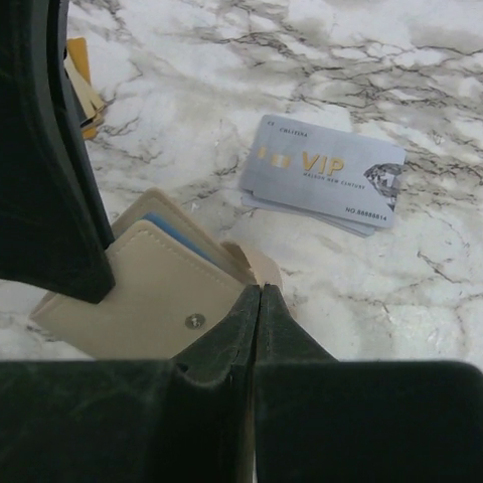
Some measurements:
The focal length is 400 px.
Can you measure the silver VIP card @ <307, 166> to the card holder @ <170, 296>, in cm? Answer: approximately 12.7cm
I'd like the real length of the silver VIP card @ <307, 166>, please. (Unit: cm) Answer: approximately 9.5cm
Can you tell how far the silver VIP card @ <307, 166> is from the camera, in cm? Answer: approximately 24.7cm
